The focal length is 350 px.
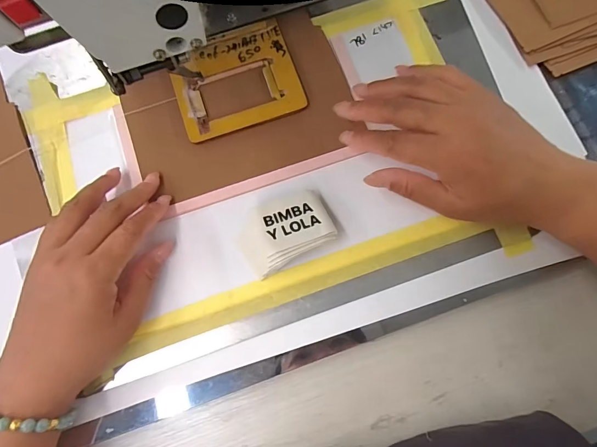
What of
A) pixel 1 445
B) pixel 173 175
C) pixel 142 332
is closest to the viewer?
pixel 1 445

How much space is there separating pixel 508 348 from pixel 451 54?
254mm

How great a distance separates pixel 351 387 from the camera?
275 millimetres

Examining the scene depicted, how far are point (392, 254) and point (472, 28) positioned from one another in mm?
225

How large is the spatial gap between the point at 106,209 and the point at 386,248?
208 mm

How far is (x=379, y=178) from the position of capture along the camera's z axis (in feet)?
0.83

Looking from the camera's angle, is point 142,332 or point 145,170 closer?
point 142,332

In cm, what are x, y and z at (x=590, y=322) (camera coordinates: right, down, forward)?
(23.0, 7.8, 27.9)

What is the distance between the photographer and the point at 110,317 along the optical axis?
24.0cm

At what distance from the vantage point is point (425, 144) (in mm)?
235

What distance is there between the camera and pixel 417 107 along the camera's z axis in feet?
0.78

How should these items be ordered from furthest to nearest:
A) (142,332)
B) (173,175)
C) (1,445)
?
1. (173,175)
2. (142,332)
3. (1,445)

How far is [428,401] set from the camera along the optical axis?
271mm

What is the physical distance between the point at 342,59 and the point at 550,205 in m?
0.20

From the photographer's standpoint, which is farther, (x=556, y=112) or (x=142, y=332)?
(x=556, y=112)

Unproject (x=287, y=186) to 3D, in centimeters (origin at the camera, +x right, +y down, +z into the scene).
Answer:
(-0.9, -3.0, 28.9)

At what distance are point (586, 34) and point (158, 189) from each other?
15.59 inches

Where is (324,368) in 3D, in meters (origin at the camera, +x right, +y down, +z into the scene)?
(0.020, 0.114, 0.279)

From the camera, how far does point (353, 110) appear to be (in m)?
0.27

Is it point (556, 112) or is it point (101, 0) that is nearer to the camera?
point (101, 0)

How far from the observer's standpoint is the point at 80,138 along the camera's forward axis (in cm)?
31.2

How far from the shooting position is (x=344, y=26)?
0.33m

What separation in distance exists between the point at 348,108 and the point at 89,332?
0.24 m
